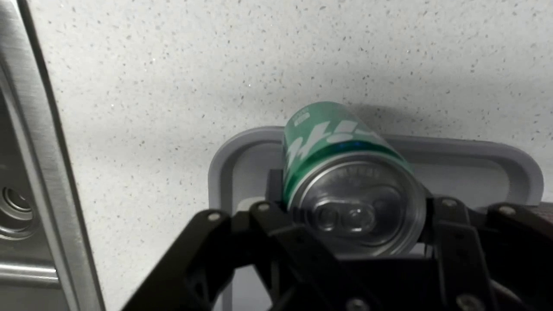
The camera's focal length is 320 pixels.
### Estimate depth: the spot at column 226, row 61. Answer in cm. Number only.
26.0

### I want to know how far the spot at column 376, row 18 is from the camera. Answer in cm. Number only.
24.2

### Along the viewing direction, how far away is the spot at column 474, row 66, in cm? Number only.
25.5

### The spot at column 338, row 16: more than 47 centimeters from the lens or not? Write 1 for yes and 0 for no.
0

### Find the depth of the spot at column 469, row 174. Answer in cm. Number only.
29.5

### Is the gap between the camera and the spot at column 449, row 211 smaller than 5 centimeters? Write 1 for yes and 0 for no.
0

